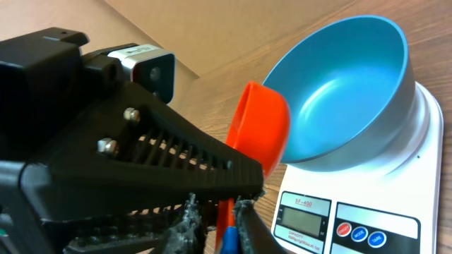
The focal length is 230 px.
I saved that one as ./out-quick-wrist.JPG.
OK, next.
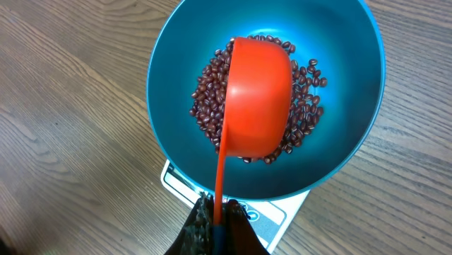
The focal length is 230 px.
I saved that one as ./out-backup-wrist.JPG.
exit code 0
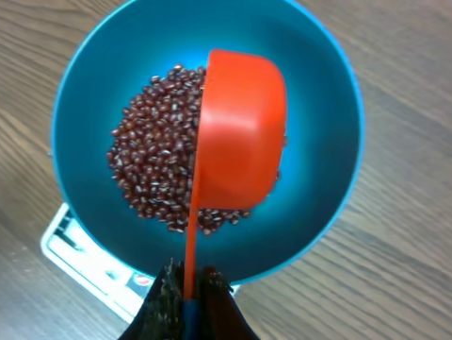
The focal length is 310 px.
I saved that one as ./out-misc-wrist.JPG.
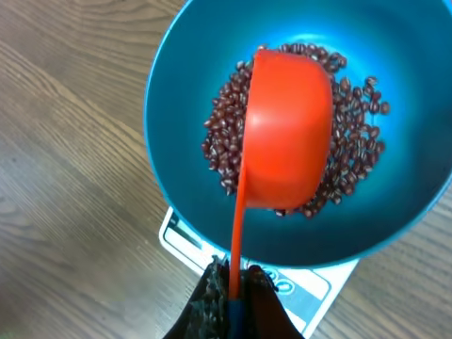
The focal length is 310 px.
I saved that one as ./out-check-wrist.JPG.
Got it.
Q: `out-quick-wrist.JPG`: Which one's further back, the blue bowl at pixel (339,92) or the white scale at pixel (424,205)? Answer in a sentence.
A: The blue bowl is the more distant one.
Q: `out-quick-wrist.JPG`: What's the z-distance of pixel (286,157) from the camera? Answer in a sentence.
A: That's 261 millimeters.
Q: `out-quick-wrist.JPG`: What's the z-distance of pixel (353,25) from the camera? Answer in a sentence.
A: It's about 231 millimeters away.
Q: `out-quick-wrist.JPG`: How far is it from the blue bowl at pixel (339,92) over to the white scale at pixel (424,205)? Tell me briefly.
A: Around 143 millimeters, point to point.
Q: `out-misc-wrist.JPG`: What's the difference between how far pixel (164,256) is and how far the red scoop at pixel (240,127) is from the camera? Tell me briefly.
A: 69 millimeters farther.
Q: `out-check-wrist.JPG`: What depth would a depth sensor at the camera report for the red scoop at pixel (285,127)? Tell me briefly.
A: About 109 millimeters.
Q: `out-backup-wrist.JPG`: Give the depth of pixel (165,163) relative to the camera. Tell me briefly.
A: Somewhere near 300 millimeters.
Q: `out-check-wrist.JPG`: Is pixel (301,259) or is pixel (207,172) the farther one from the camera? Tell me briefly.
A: Pixel (207,172), I'd say.
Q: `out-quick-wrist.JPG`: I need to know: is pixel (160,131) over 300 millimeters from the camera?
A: No
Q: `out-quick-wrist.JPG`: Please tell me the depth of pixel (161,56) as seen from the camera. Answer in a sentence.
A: That's 147 millimeters.
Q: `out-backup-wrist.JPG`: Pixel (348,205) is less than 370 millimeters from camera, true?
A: Yes
